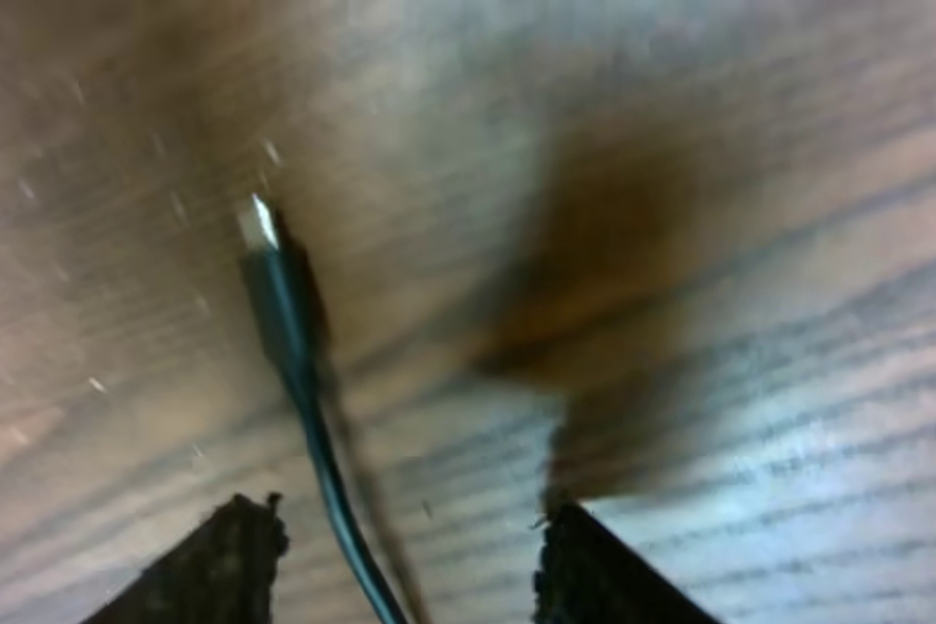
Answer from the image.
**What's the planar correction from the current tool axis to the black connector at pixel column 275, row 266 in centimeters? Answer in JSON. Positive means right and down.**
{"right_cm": -2.4, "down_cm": -3.8}

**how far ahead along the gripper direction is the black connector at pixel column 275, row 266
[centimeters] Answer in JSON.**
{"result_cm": 2.1}

